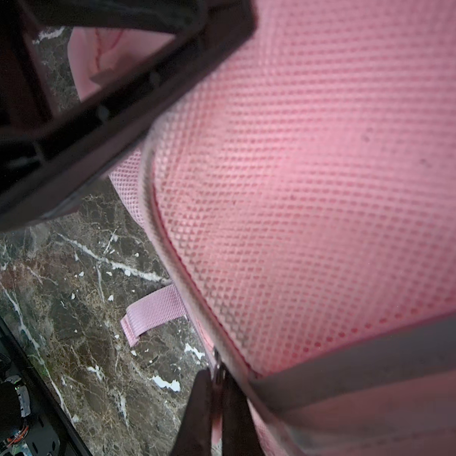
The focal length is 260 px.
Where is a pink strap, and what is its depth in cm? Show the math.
Location: (157, 307)
Edge pixels: (142, 298), (158, 325)
Size in the image = sqrt((158 - 142)^2 + (325 - 298)^2) = 31 px
Actual size: about 2.7 cm
Depth = focal length * actual size / size in the image = 260 * 2.7 / 31 = 22.6 cm
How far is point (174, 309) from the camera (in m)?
0.209
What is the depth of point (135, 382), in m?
0.239
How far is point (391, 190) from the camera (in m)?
0.053
